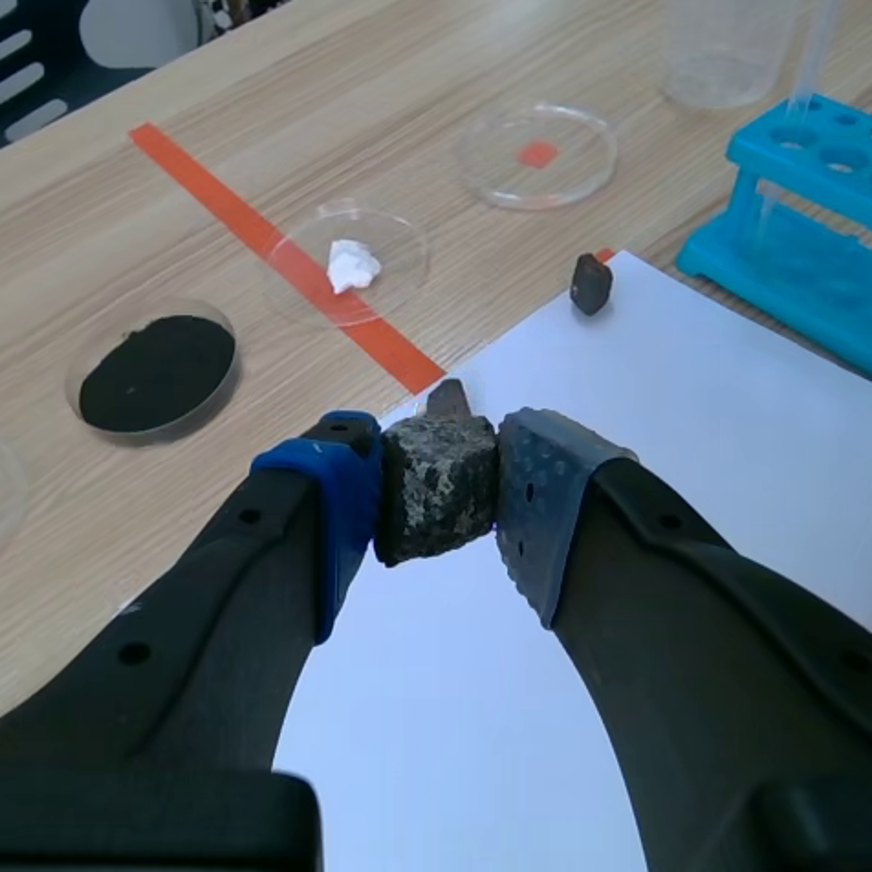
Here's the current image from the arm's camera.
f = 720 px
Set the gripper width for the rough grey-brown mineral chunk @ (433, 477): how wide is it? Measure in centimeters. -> about 2.3 cm
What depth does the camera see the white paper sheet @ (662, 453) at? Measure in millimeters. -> about 300 mm
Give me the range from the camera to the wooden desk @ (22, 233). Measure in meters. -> about 0.459 m
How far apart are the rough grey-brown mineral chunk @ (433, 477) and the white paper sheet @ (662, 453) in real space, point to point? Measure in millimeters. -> about 197 mm
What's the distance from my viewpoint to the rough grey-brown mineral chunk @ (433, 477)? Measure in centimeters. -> about 13.7 cm
